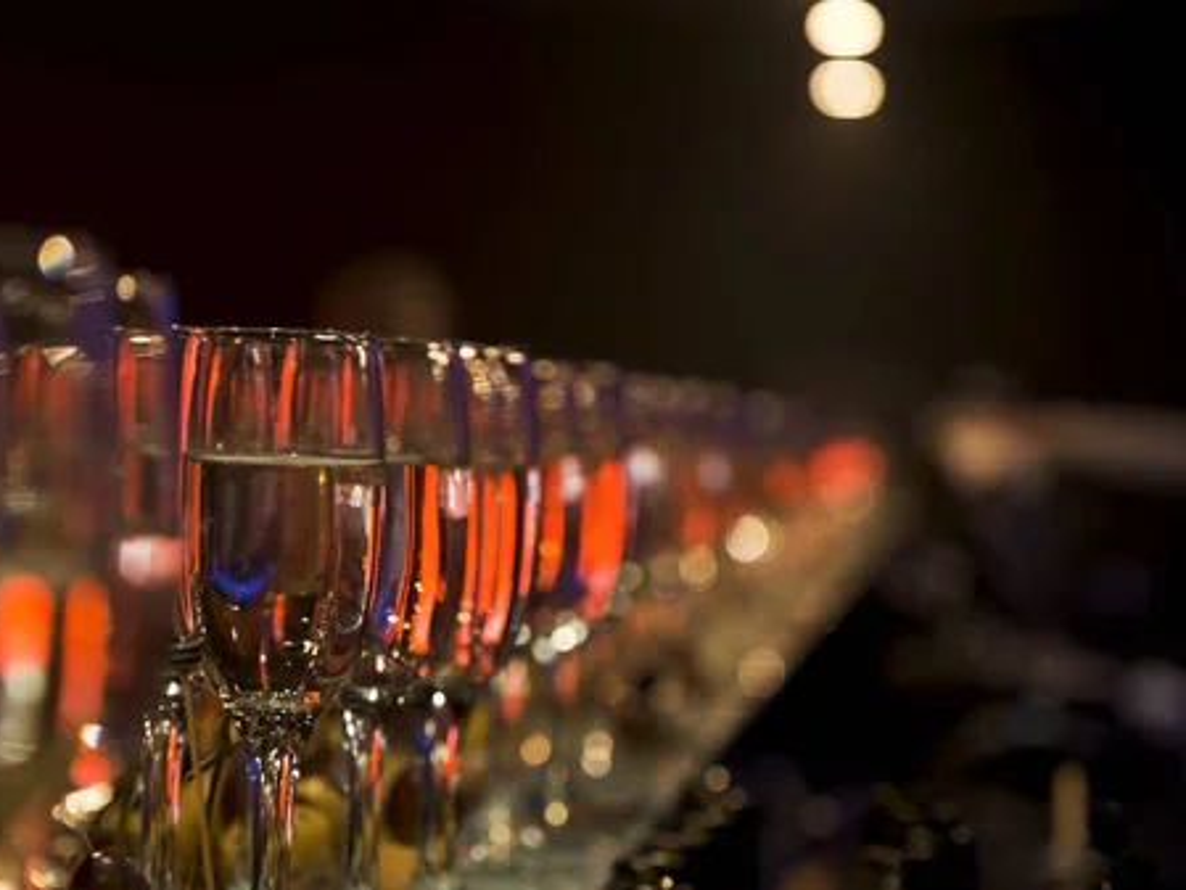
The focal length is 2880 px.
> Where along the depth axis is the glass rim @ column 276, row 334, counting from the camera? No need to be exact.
Roughly 68cm.
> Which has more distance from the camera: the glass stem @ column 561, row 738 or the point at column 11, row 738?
That's the glass stem @ column 561, row 738.
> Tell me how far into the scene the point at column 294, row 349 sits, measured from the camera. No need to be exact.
It's about 68cm away.
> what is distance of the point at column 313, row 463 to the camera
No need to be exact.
I'd say 67cm.
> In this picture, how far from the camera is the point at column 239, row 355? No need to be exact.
About 68cm.
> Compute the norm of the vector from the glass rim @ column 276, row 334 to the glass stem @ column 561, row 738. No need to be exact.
Close to 39cm.
